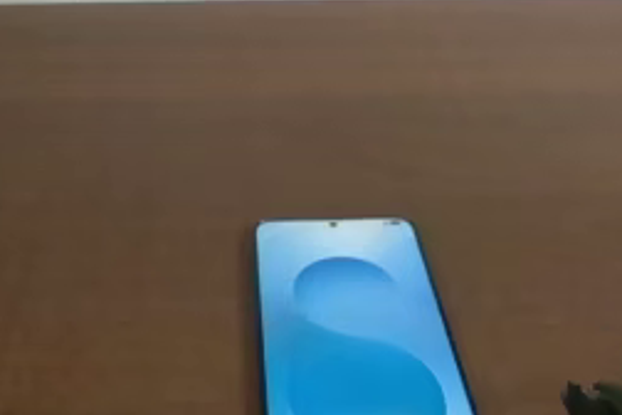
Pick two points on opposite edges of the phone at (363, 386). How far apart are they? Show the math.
Actual size: about 7.5 cm
Edge pixels: (262, 392), (464, 381)
Size in pixels = sqrt((464 - 262)^2 + (392 - 381)^2) = 202 px
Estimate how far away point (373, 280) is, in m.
0.34
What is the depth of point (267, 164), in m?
0.43
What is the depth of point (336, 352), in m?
0.31
